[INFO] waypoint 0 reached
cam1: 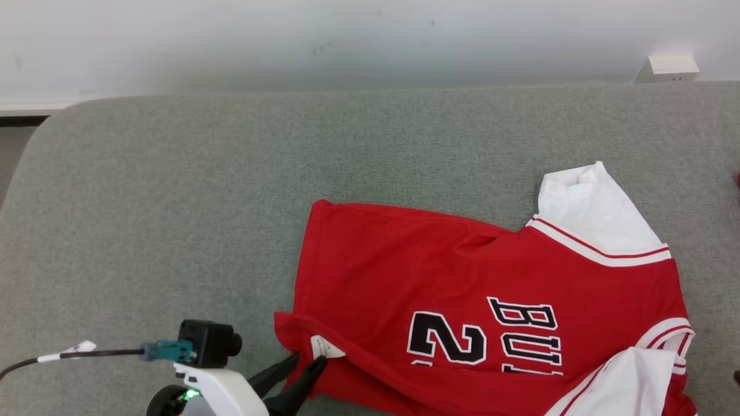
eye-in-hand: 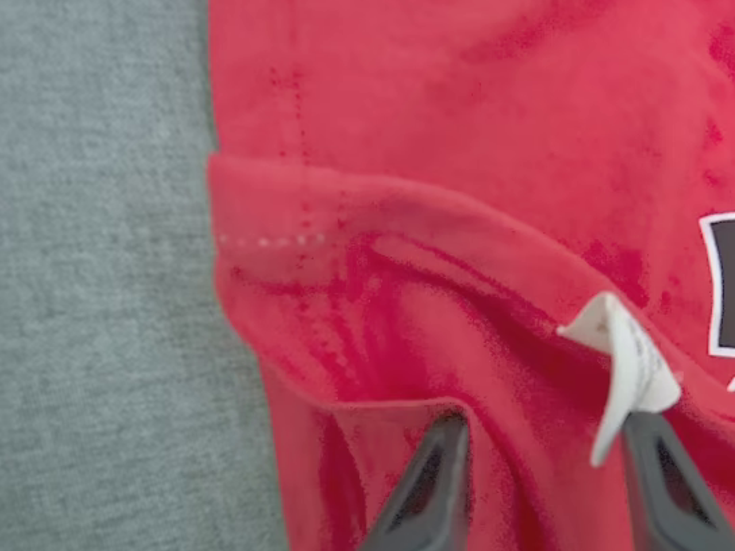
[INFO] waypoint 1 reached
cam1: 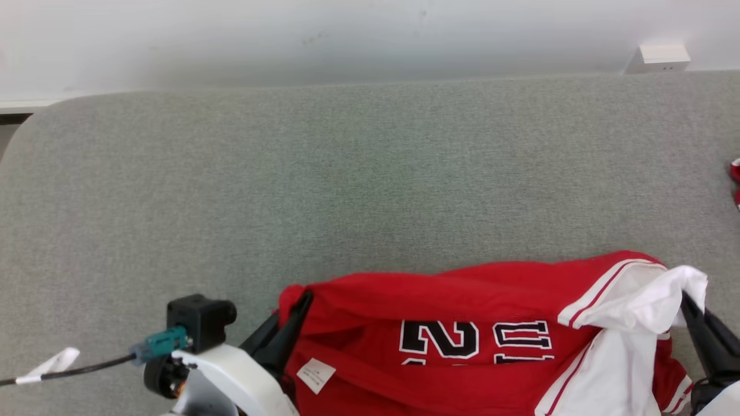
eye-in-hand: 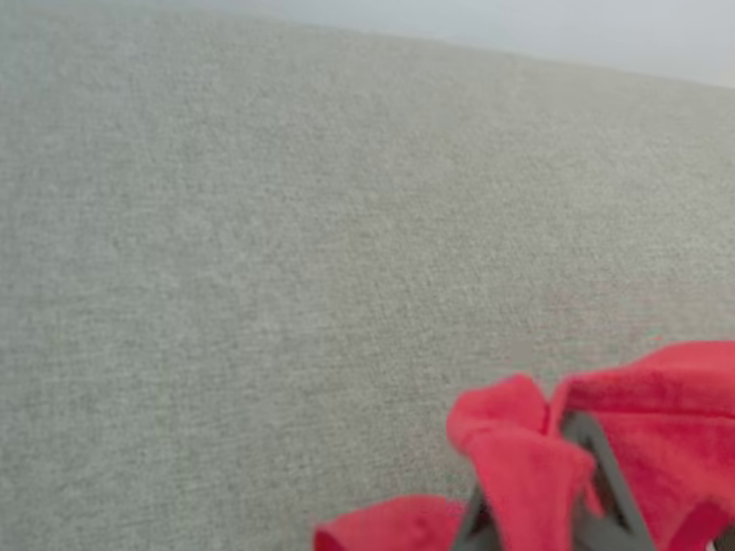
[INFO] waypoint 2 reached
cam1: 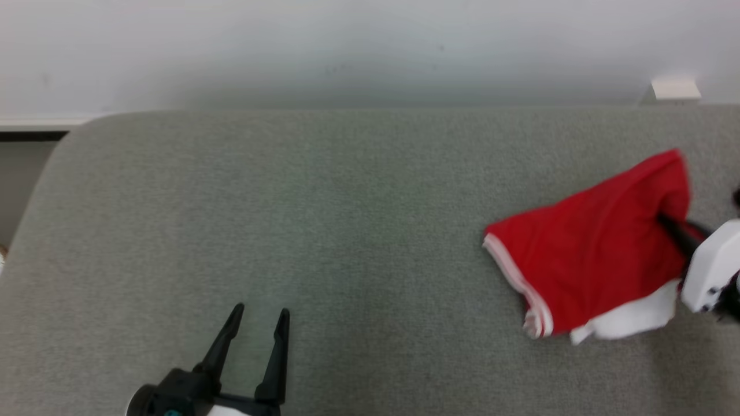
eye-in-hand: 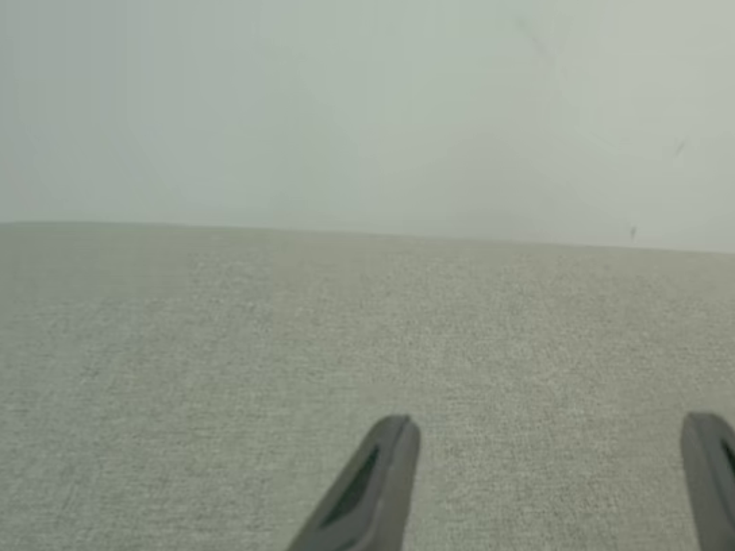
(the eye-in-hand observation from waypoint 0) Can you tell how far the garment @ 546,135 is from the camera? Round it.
6 inches.
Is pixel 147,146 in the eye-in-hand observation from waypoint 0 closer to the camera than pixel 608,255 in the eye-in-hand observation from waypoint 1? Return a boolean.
True
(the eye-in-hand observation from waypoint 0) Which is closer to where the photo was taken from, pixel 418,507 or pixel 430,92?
Pixel 418,507.
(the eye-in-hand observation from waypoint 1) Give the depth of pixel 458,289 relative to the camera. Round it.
9 inches.
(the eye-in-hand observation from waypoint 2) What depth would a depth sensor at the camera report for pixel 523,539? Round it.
7 inches.
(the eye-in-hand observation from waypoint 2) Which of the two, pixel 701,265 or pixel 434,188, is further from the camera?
Pixel 434,188.
